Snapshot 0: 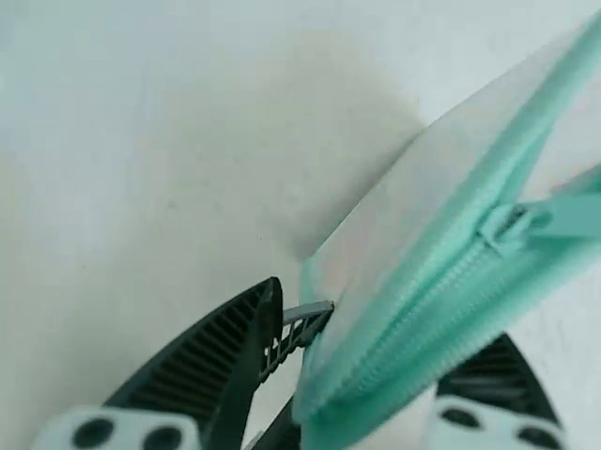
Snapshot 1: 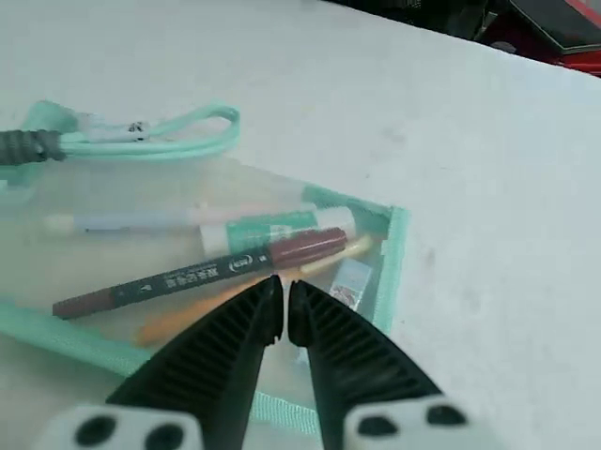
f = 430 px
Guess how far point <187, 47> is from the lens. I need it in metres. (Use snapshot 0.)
About 0.324 m.
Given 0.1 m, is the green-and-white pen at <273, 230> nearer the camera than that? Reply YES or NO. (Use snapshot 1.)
NO
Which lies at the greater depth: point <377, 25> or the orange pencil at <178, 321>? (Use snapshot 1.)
Point <377, 25> lies farther out.
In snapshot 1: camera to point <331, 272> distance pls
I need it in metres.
Roughly 0.231 m.
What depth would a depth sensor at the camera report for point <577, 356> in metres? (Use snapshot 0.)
The depth is 0.260 m.
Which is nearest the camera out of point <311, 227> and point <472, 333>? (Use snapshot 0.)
That would be point <472, 333>.
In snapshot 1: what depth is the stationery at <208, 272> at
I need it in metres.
0.204 m or so.
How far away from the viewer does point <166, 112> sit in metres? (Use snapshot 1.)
Roughly 0.283 m from the viewpoint.
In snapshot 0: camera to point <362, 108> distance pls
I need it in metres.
That's 0.293 m.
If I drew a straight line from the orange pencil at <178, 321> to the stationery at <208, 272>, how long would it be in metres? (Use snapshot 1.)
They're about 0.027 m apart.
